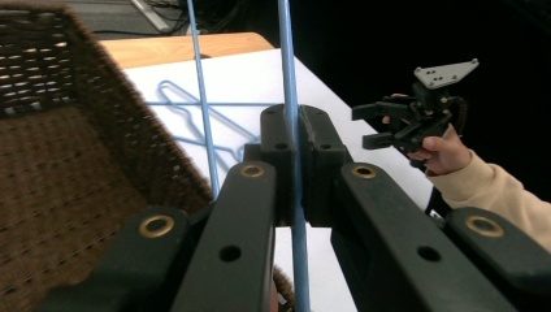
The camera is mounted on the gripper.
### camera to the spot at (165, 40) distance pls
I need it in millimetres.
558

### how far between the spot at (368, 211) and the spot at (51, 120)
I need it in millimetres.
380

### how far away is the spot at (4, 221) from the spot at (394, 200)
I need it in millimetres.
321

